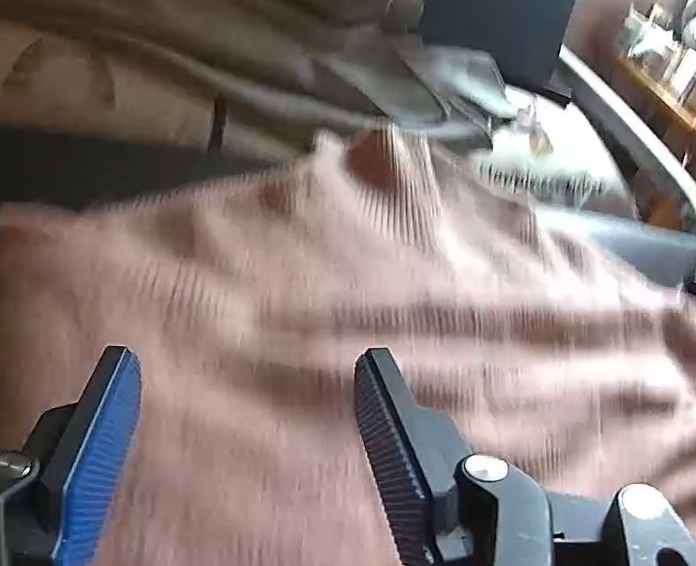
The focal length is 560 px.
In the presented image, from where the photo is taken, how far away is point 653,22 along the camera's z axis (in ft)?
4.322

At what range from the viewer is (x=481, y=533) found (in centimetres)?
7.6

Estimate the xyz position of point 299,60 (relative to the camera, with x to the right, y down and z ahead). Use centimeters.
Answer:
(-5.0, -24.9, 58.6)

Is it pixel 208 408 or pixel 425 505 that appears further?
pixel 208 408

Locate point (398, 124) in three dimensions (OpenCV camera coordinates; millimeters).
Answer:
(63, -182, 628)

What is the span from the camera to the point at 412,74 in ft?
2.344

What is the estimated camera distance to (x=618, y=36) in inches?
53.70

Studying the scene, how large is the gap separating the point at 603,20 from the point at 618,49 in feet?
0.300

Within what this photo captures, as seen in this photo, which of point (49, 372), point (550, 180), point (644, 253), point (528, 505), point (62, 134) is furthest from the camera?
point (550, 180)

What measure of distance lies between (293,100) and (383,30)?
9.72 inches

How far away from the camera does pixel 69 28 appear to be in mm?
480

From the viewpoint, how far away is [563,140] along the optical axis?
0.846 m

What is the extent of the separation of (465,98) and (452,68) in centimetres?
6.0

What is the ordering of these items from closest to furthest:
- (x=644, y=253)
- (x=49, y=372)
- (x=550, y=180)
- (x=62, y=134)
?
(x=49, y=372), (x=62, y=134), (x=644, y=253), (x=550, y=180)

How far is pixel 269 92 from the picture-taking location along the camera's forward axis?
559mm

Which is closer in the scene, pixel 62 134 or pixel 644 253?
pixel 62 134

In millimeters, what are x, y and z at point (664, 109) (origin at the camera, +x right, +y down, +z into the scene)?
(847, -405, 1227)

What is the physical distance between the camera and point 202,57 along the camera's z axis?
1.754 ft

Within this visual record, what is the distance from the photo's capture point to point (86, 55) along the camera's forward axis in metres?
0.478

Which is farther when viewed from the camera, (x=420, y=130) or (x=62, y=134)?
(x=420, y=130)

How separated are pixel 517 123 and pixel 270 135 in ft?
1.360

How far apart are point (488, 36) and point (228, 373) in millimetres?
931

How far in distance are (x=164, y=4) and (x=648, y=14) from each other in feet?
4.846
